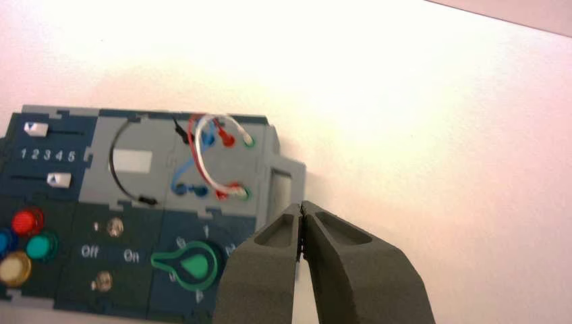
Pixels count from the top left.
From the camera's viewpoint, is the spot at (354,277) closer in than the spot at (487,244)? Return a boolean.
True
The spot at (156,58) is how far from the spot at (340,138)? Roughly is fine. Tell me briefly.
The estimated distance from the spot at (156,58) to the spot at (340,138) is 308 mm.
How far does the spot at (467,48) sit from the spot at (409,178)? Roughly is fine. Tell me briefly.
Measured in 3D, the distance from the spot at (409,178) to the spot at (467,48) is 212 mm.
